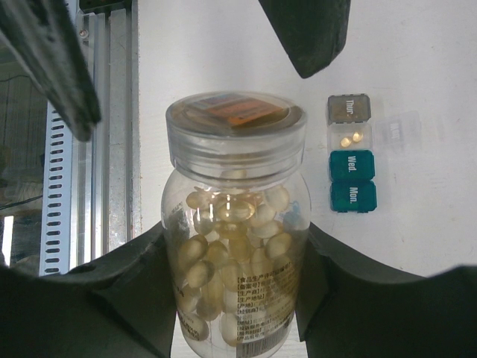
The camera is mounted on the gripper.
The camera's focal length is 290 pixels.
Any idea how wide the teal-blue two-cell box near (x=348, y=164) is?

2.8 centimetres

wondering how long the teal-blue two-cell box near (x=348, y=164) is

3.9 centimetres

